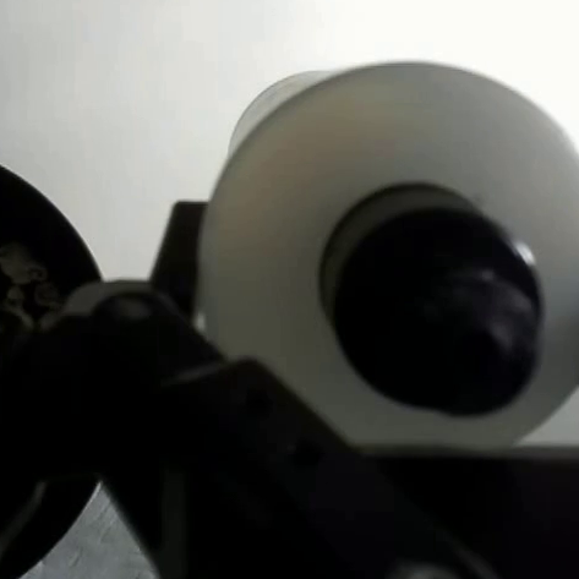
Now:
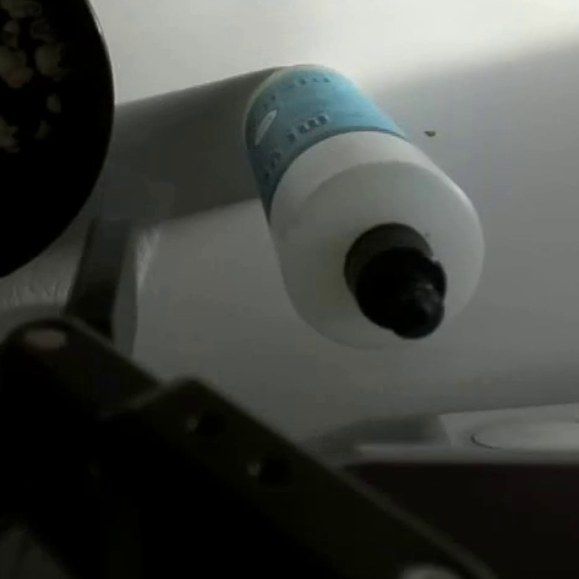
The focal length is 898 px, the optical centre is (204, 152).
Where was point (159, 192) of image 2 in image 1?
hidden
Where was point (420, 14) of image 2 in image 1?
hidden
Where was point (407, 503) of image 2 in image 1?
on the gripper
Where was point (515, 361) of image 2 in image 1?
out of view
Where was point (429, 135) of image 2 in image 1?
hidden
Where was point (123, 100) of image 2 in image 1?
hidden
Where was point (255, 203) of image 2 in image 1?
hidden
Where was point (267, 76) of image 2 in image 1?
hidden
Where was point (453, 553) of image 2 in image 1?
on the gripper
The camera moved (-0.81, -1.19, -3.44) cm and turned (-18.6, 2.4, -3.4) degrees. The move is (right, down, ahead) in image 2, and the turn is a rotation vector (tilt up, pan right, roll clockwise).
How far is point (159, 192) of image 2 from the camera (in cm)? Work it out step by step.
Same point in image 1: hidden, so can't triangulate
Depth by eye ≈ 45.1 cm
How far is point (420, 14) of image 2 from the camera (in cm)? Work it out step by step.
Same point in image 1: hidden, so can't triangulate
Depth by eye ≈ 43.0 cm
